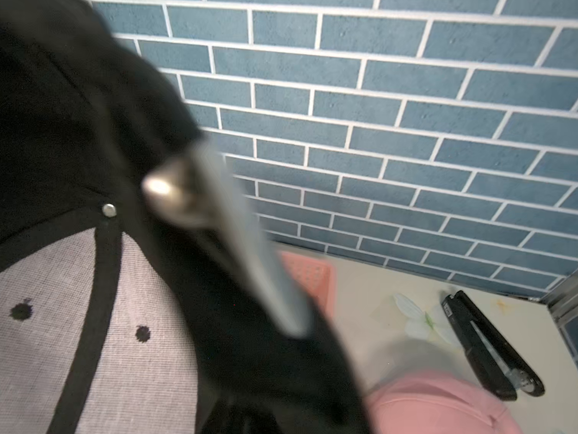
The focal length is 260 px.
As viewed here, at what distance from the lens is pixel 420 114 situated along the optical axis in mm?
376

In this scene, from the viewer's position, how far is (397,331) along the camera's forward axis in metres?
0.447

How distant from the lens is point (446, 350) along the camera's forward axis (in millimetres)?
431

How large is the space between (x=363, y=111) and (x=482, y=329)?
37.3 cm

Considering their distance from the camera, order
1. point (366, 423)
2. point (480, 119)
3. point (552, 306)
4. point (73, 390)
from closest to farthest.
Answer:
point (366, 423) → point (73, 390) → point (480, 119) → point (552, 306)

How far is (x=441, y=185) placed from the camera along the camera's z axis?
0.428 metres

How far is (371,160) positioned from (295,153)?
5.00 inches

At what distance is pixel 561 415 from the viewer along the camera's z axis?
0.377 meters

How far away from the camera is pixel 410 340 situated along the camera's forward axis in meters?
0.437

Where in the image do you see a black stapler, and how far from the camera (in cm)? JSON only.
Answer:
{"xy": [490, 343], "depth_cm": 41.4}

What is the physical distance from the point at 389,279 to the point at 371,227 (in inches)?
4.06

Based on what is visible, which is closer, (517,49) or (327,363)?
(327,363)

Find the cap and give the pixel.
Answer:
[1,105]

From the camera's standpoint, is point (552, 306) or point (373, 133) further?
point (552, 306)

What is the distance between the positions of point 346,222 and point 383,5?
317 millimetres

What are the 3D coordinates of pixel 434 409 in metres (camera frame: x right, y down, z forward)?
(0.156, 0.193, 0.282)

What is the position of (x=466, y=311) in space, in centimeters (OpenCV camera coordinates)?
(29.7, 14.9, 45.1)

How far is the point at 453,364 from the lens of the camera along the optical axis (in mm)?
417

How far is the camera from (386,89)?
0.368m
